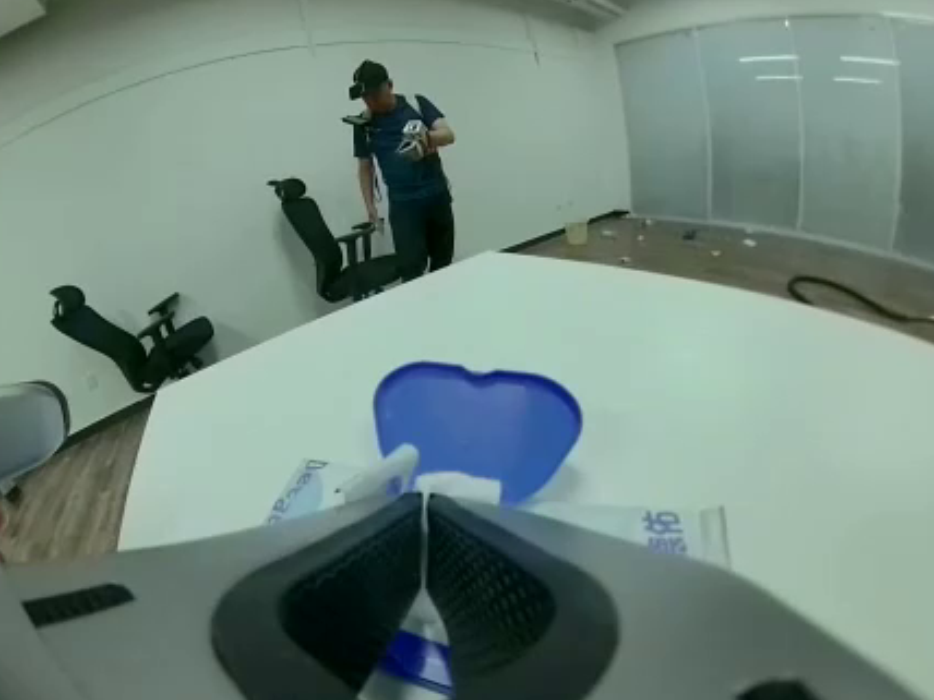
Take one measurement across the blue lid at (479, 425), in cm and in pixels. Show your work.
Physical size ≈ 9.9 cm
Edge pixels: (376, 391), (567, 454)
Size in pixels = √((567 − 376)² + (454 − 391)²) = 201 px
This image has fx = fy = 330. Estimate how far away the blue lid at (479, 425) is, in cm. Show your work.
Depth = focal length × physical size / size in pixels = 330 × 9.9 / 201 = 16.3 cm
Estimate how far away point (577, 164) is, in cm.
315.2
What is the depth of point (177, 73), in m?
1.443
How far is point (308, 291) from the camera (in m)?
2.267
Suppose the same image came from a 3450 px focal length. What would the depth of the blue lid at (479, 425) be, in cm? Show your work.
Depth = focal length × physical size / size in pixels = 3450 × 9.9 / 201 = 169.9 cm
